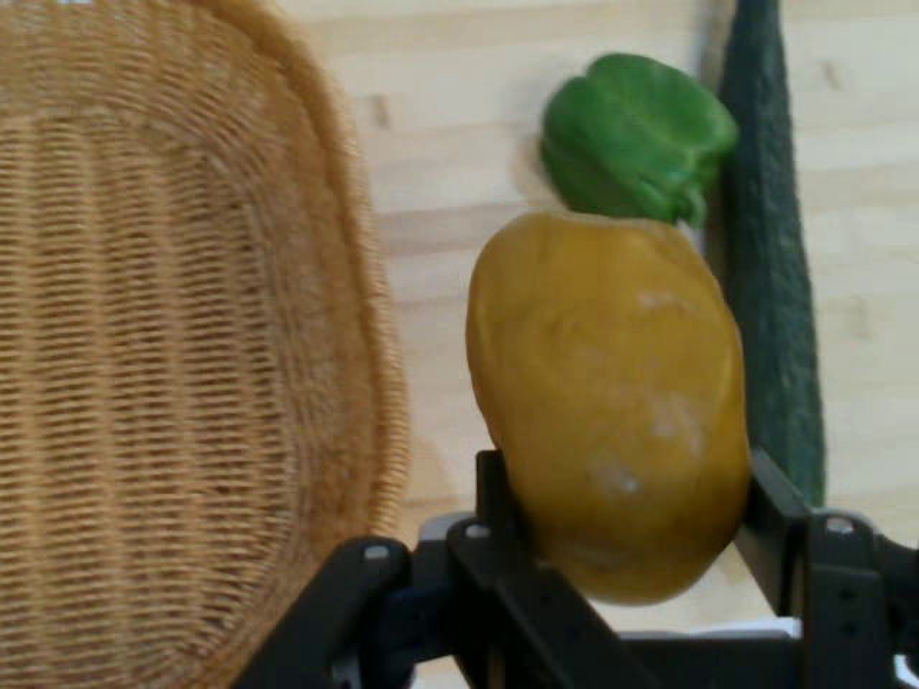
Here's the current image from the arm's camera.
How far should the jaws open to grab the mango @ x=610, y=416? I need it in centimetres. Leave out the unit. 4.9
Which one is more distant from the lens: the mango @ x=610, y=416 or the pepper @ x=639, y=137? pepper
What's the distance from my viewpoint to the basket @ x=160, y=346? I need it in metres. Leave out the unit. 0.377
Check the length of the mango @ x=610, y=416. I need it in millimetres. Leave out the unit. 75
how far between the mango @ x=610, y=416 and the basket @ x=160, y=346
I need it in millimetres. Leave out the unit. 276
